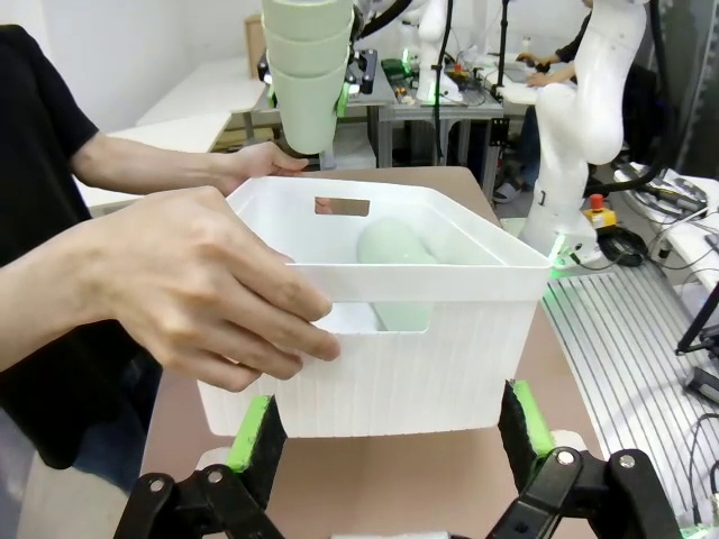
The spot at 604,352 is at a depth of 715 millimeters.
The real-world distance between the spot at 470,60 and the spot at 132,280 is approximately 2746 millimeters.
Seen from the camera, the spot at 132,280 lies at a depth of 167 millimeters.
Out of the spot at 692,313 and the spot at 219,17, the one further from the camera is the spot at 219,17.
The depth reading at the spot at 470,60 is 2361 millimeters.
